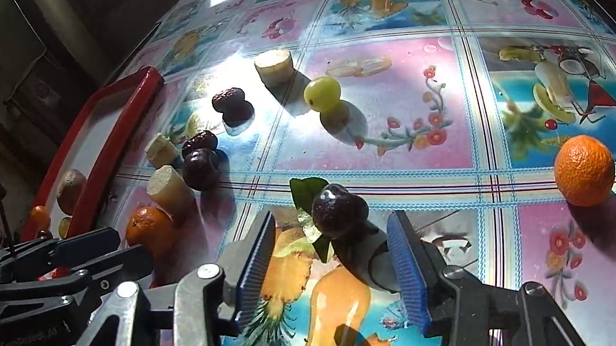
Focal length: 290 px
Q1. The mandarin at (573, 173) doesn't move. Which direction in the frame, up or down, does the green grape have to travel to reach it?
A1. down

Q2. Ignoring horizontal offset, is the green leaf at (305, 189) down or up from the green grape in the frame?
A2. down

Q3. With the green grape as reference, answer right or left: where is the mandarin in the image?
A3. right

Q4. Pretend the robot grabs the green leaf and brings it to the mandarin. Does the gripper carry it left or right in the frame?
A4. right

Q5. to bring the green grape to the mandarin, closer to camera or farther from camera?
A5. closer

Q6. Seen from the camera, does the mandarin appear farther or closer than the green leaf?
A6. closer

Q7. In terms of width, is the green grape smaller than 4.9 cm?
A7. Yes.

